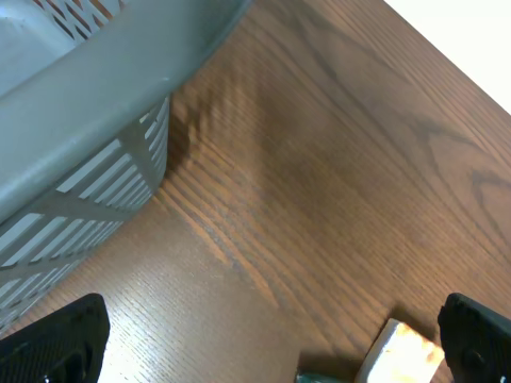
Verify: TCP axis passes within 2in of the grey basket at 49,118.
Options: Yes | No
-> No
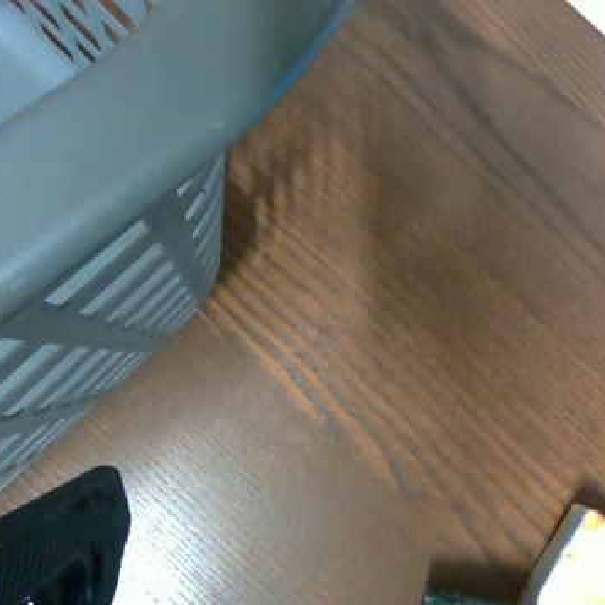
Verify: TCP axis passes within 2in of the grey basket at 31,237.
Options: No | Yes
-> No
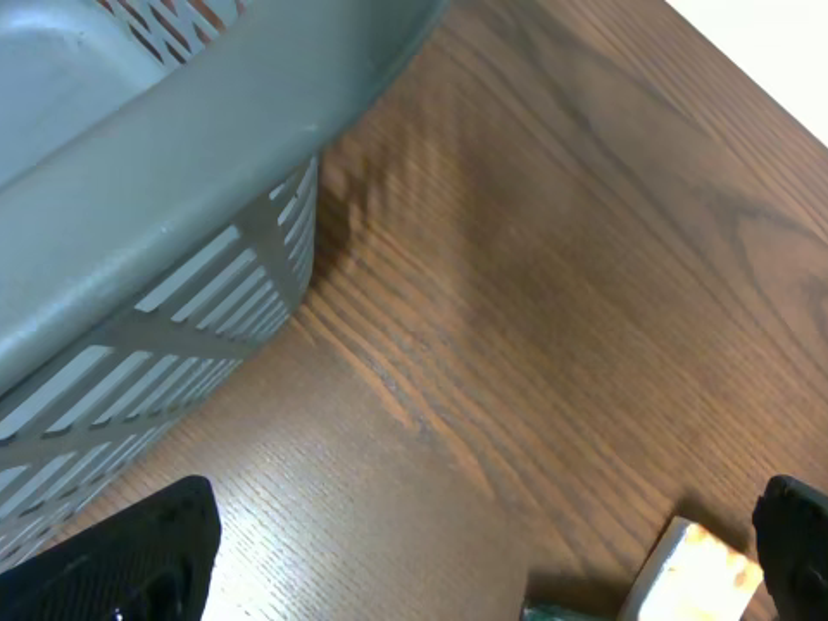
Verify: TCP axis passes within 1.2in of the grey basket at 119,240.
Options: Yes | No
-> No
